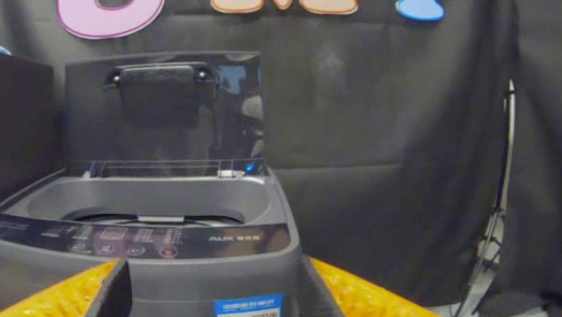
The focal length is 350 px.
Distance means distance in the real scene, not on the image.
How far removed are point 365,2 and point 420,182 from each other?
51.5cm

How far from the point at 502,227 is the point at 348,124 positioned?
2.172 ft

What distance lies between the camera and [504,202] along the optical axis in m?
0.90

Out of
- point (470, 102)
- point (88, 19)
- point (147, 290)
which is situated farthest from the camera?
point (470, 102)

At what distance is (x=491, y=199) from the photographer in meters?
0.90

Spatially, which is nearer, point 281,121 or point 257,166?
point 257,166

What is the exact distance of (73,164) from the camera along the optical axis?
1.819 ft

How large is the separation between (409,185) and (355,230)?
18.2 centimetres

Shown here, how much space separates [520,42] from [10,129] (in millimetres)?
1225

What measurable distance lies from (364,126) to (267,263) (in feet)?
1.90

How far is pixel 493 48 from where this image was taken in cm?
82.7

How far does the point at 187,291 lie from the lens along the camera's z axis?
255mm

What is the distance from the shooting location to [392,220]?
0.85 m

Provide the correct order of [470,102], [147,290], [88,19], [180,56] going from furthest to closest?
1. [470,102]
2. [88,19]
3. [180,56]
4. [147,290]

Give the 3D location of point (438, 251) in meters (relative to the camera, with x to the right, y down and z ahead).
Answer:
(0.450, 0.305, 0.897)

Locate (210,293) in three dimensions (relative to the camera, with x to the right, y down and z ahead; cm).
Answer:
(-5.2, 12.6, 26.0)

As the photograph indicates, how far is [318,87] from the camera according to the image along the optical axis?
753 mm

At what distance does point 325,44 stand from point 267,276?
24.45 inches

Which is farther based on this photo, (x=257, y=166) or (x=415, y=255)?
(x=415, y=255)

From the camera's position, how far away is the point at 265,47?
2.354 ft

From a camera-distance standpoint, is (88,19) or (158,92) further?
(88,19)

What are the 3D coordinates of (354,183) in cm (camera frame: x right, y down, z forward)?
(17.2, 6.7, 80.9)

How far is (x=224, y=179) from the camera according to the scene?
0.55 m
